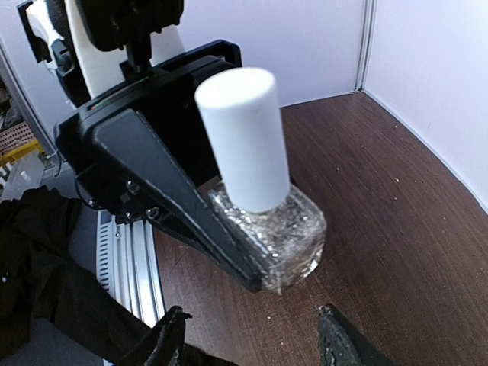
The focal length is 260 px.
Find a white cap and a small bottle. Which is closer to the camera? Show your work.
White cap: at (236, 99), depth ≈ 4.5 cm
Small bottle: at (280, 225), depth ≈ 6.6 cm
Comparison: 4.5 < 6.6
Closer to the camera: white cap
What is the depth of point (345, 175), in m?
0.537
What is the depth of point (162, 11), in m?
0.071
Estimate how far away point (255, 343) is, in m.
0.333
